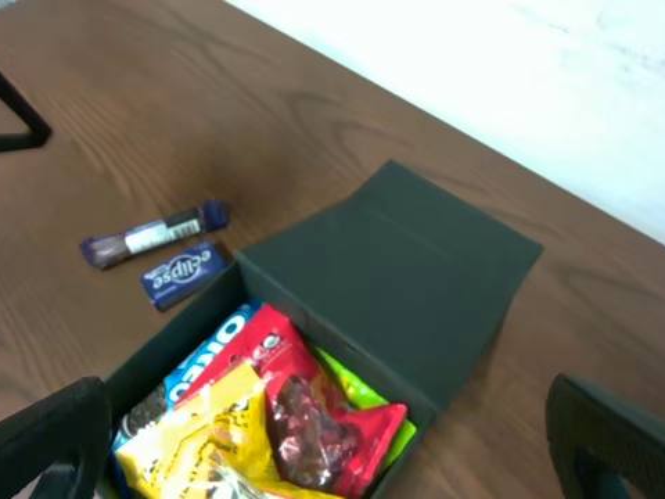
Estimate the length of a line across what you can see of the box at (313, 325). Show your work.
Actual span ≈ 20.1 cm
Edges: (229, 267), (440, 413)
Span in the image = √((440 − 229)² + (413 − 267)²) = 257 px
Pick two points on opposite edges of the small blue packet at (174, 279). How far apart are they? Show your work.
Actual span ≈ 7.6 cm
Edges: (149, 295), (219, 254)
Span in the image = √((219 − 149)² + (295 − 254)²) = 81 px
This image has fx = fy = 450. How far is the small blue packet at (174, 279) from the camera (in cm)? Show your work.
Distance from the camera = focal length × actual span ÷ span in the image = 450 × 7.6 ÷ 81 = 42.2 cm
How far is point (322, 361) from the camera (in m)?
0.381
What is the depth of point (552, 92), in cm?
49.4
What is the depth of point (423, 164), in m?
0.543
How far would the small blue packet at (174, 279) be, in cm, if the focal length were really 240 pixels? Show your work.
Distance from the camera = focal length × actual span ÷ span in the image = 240 × 7.6 ÷ 81 = 22.5 cm
